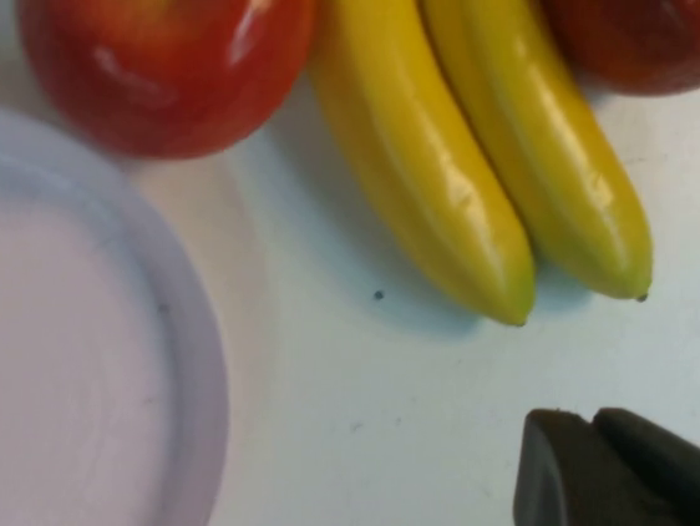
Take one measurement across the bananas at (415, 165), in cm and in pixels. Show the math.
True size: about 3.8 cm
Endpoints: (364, 190), (474, 137)
Size in pixels = sqrt((474 - 364)^2 + (190 - 137)^2) = 122 px
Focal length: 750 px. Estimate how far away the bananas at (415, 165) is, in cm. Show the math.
Depth = focal length * true size / size in pixels = 750 * 3.8 / 122 = 23.4 cm
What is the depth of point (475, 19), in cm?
23.2
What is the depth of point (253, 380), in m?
0.261
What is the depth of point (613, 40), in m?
0.229
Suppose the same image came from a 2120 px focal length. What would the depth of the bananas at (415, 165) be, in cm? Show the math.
Depth = focal length * true size / size in pixels = 2120 * 3.8 / 122 = 66.0 cm
